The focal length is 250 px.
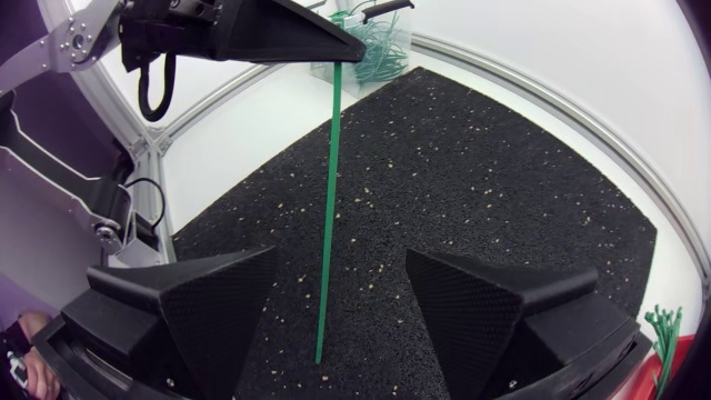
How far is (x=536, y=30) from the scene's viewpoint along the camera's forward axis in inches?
12.03

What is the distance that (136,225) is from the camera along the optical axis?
0.28 m

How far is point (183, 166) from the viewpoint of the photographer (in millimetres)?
481

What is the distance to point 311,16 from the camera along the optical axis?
0.379ft

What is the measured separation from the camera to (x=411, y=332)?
21.5cm

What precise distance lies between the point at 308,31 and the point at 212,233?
1.049 ft

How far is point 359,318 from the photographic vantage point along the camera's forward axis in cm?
23.5

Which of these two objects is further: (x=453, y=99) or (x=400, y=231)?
(x=453, y=99)

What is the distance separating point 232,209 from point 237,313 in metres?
0.32

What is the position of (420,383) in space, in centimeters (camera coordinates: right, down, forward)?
(7.3, 18.9, 18.1)

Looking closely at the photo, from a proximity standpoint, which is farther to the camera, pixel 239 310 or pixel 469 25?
pixel 469 25

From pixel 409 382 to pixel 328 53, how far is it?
0.28 meters

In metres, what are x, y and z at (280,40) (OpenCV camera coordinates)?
(-0.035, -0.081, 0.119)

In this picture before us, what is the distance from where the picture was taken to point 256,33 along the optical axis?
0.374 feet

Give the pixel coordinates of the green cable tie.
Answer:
[330, 211]

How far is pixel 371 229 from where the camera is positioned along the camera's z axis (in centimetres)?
29.4

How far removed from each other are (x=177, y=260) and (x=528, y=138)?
0.59 m
